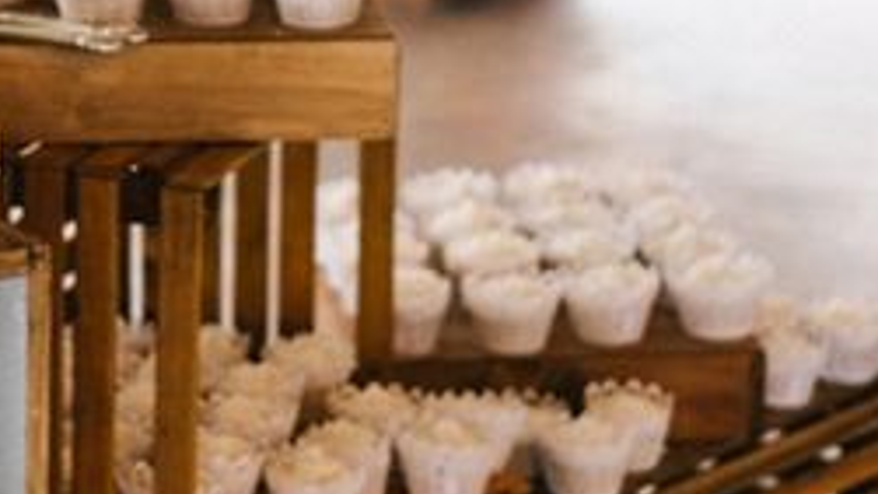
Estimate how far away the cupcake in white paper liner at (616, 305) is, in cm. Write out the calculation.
Opposite edges: (563, 301), (657, 301)
True span ~ 9.7 cm
Apparent span = 657 - 563 = 94 px
Focal length ~ 3780 px
Depth = focal length * true span / apparent span = 3780 * 9.7 / 94 = 390.1 cm
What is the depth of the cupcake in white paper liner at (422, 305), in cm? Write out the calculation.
Opposite edges: (421, 262), (418, 360)
True span ~ 9.9 cm
Apparent span = sqrt((421 - 418)**2 + (360 - 262)**2) = 98 px
Depth = focal length * true span / apparent span = 3780 * 9.9 / 98 = 381.9 cm
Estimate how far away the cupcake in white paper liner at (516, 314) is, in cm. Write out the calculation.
Opposite edges: (458, 300), (561, 300)
True span ~ 10.5 cm
Apparent span = 561 - 458 = 103 px
Depth = focal length * true span / apparent span = 3780 * 10.5 / 103 = 385.3 cm
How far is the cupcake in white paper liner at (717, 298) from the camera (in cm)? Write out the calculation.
Opposite edges: (666, 298), (770, 298)
True span ~ 10.8 cm
Apparent span = 770 - 666 = 104 px
Depth = focal length * true span / apparent span = 3780 * 10.8 / 104 = 392.5 cm
